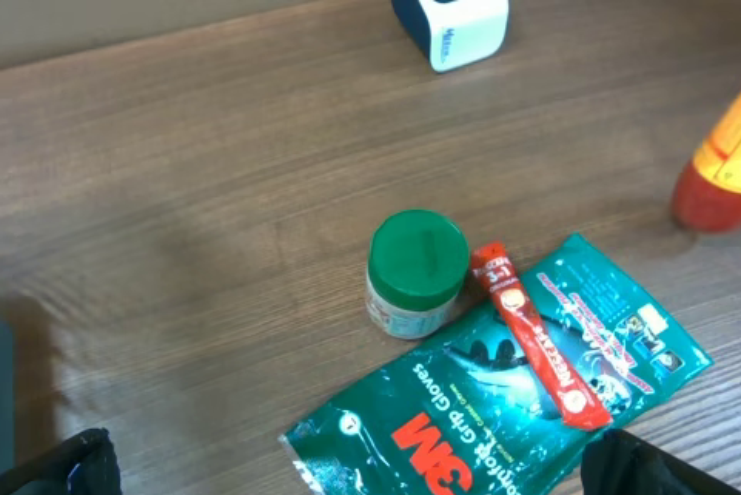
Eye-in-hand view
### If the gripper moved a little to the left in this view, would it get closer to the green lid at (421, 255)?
no

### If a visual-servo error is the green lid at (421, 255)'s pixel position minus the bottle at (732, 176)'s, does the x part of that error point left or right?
left

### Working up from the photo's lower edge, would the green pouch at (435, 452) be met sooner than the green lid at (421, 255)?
yes

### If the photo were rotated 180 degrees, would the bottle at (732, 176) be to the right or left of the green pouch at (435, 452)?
left

